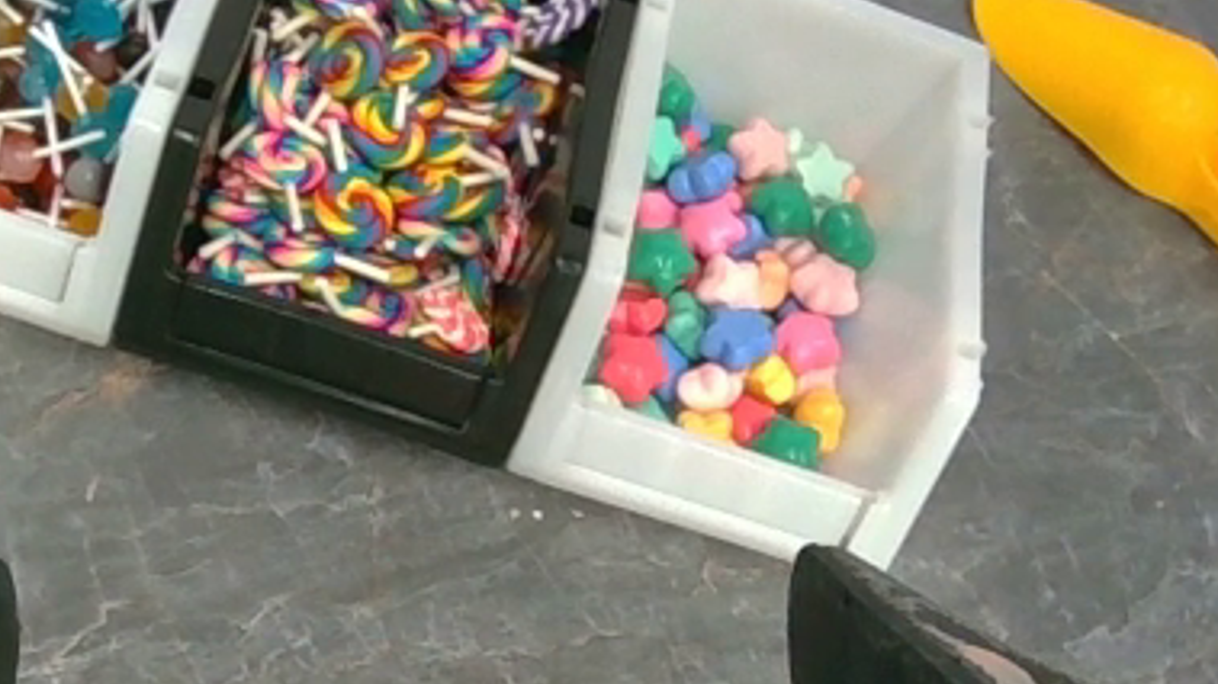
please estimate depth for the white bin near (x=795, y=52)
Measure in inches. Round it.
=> approximately 18in
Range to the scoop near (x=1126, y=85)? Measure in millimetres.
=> approximately 543mm
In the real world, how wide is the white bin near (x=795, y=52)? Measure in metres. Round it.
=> approximately 0.12m
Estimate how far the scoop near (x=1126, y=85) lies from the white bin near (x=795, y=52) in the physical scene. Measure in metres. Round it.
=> approximately 0.17m
